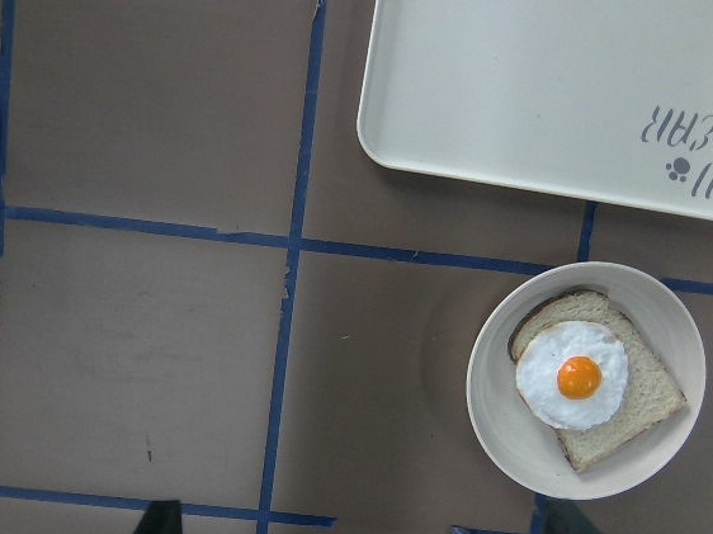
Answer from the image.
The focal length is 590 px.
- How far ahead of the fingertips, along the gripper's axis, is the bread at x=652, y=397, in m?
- 0.321 m
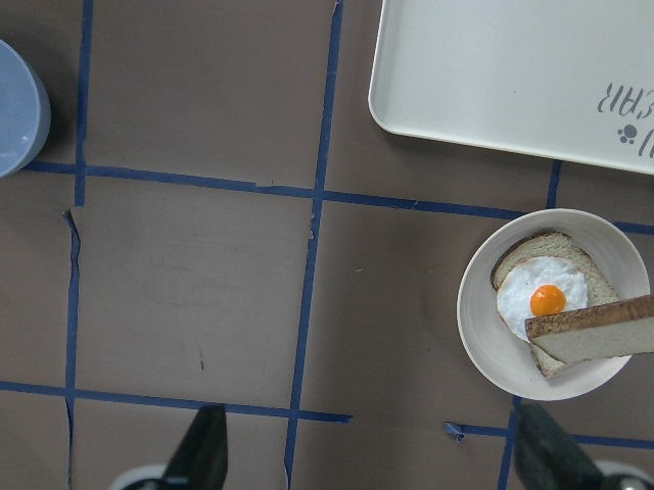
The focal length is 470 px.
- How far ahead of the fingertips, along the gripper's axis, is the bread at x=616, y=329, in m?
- 0.200 m
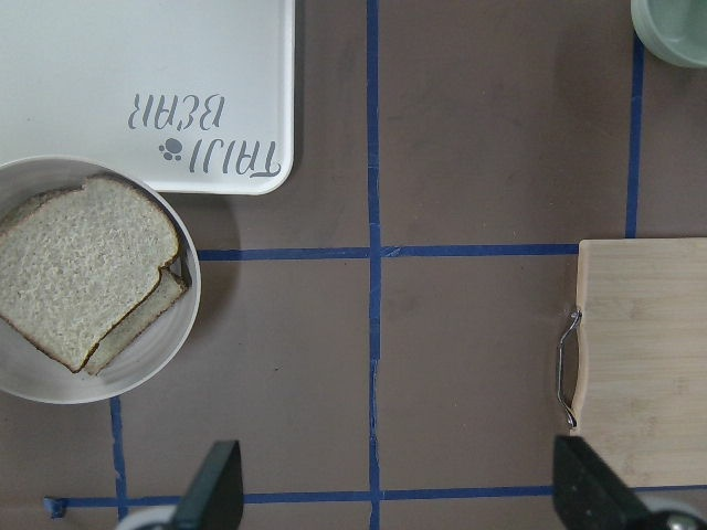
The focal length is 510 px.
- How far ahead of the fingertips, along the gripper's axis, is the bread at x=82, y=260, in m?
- 0.257 m
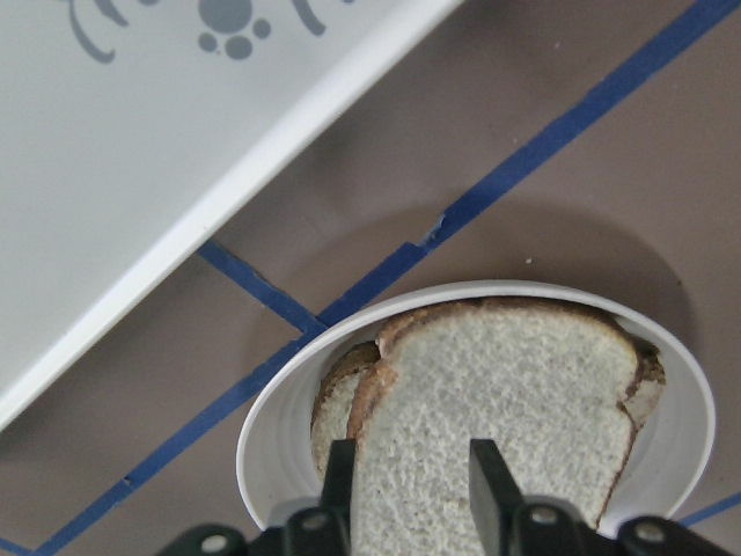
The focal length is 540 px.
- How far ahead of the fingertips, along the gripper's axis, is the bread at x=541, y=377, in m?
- 0.028 m
